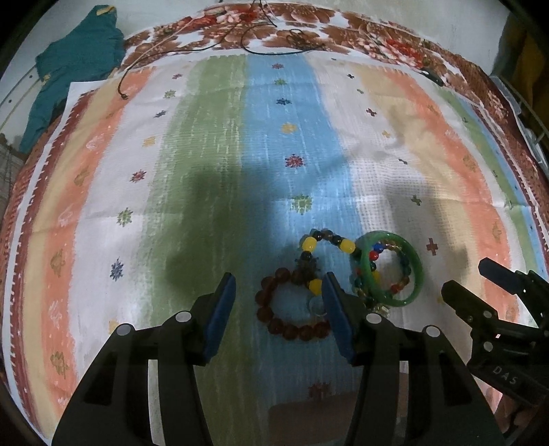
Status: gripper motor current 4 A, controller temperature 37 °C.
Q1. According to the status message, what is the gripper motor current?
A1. The gripper motor current is 4 A.

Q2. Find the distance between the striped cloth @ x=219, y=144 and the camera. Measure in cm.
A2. around 22.8 centimeters

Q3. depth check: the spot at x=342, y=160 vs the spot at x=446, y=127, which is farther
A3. the spot at x=446, y=127

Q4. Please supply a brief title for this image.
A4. Beaded Jewellery on Striped Fabric

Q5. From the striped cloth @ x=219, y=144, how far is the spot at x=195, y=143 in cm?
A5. around 3.1 centimeters

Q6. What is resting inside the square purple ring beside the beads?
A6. The ring beside the beads is round and green, not square and purple.

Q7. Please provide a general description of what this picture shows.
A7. Black gripper fingers are positioned around a small group of beaded items and a green ring lying on a pastel striped cloth decorated with small stars.

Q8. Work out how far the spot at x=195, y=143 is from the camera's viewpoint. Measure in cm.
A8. around 22.8 centimeters

